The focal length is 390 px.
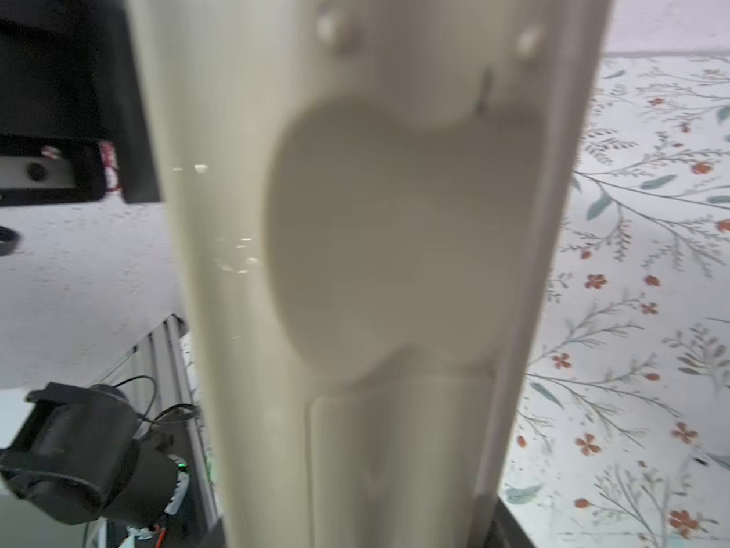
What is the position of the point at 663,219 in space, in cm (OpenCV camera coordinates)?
(26.4, -4.5, 34.5)

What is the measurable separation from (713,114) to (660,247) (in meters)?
0.18

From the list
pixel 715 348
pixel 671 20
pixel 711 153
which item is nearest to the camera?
pixel 715 348

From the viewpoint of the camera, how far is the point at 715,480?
218 mm

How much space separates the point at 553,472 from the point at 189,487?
0.33 meters

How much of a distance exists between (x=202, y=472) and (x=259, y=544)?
0.39 m

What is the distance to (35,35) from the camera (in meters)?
0.11

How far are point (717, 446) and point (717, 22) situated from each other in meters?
0.50

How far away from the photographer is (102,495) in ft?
1.00

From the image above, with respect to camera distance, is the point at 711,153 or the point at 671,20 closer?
the point at 711,153

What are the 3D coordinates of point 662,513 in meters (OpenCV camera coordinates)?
(0.171, 0.129, 0.218)

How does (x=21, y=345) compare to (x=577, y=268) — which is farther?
(x=21, y=345)

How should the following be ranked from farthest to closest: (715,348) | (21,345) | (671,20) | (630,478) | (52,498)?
1. (21,345)
2. (671,20)
3. (52,498)
4. (715,348)
5. (630,478)

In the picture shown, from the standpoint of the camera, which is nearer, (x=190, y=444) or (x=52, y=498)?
(x=52, y=498)

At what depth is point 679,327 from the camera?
0.28 metres

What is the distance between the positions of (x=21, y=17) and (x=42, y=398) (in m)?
0.30

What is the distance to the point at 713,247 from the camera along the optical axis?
1.009 ft

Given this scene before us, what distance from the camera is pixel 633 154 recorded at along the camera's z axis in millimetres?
413

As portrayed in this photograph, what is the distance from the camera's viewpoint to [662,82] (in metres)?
0.47

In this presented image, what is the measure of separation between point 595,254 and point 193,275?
1.245 feet

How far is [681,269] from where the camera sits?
1.009 feet

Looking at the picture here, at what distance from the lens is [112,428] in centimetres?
31.9

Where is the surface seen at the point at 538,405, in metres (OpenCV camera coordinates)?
(0.130, 0.093, 0.289)
